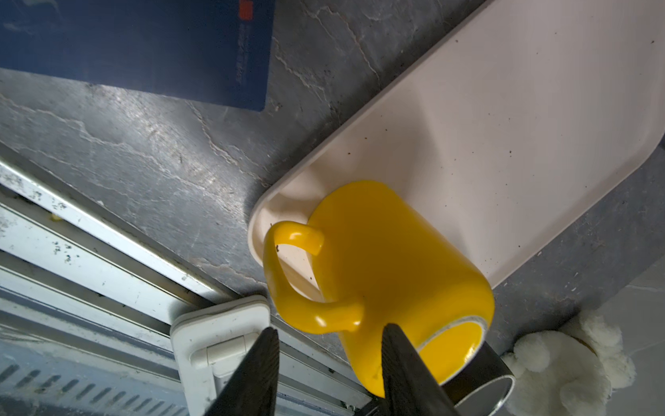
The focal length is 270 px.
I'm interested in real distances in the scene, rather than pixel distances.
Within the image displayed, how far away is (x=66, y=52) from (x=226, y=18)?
60 millimetres

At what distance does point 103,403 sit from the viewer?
0.642ft

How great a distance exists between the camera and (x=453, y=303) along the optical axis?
11.9 cm

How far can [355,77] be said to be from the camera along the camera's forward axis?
0.152 meters

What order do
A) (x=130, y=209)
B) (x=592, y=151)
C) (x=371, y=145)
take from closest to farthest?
(x=130, y=209), (x=371, y=145), (x=592, y=151)

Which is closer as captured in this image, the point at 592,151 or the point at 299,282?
the point at 299,282

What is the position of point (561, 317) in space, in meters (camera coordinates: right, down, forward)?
(0.418, 0.187, 0.502)

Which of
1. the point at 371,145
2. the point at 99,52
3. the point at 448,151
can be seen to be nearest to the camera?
the point at 99,52

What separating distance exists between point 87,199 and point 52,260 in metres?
0.038

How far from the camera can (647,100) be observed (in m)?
0.275

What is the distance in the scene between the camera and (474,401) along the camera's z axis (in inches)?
7.73

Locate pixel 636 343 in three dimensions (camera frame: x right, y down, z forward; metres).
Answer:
(0.603, 0.252, 0.550)

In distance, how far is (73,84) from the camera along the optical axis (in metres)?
0.112

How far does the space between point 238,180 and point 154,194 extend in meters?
0.044

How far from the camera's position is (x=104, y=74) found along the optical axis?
0.103 m

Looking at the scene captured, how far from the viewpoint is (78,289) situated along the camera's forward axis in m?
0.156

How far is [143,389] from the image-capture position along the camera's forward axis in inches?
8.00

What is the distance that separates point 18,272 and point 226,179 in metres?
0.112

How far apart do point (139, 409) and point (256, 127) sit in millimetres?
223

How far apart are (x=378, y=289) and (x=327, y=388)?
0.229m

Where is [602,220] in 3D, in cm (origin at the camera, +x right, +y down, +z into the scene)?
(37.3, 1.5, 37.3)

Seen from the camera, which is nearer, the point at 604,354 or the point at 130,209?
the point at 130,209

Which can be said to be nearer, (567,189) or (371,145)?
(371,145)
